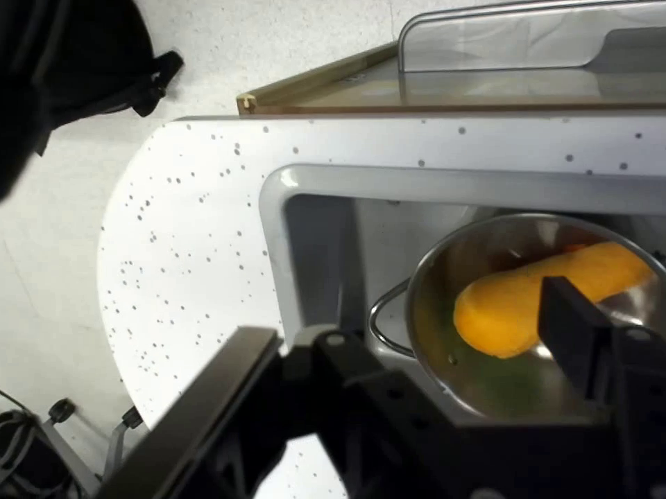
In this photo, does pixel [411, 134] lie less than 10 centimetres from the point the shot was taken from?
no
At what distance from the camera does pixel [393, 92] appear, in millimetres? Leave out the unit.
290
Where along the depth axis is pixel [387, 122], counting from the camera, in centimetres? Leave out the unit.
22.8
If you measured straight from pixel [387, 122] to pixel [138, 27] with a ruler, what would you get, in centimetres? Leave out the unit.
98.1
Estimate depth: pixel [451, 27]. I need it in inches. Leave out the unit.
14.3
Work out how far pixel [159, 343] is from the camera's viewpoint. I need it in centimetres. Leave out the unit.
39.0
